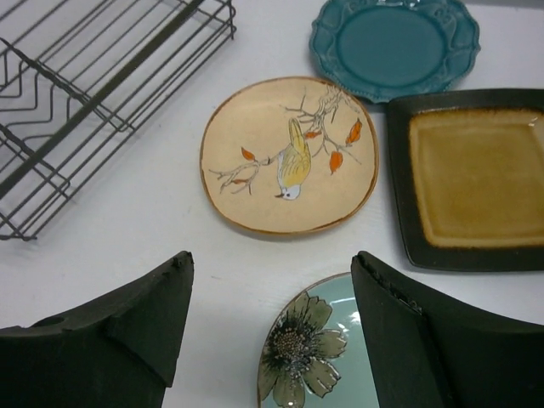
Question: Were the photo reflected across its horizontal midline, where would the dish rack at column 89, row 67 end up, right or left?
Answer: Left

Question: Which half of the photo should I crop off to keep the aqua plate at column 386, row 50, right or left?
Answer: Left

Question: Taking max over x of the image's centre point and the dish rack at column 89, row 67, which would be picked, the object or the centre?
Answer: The centre

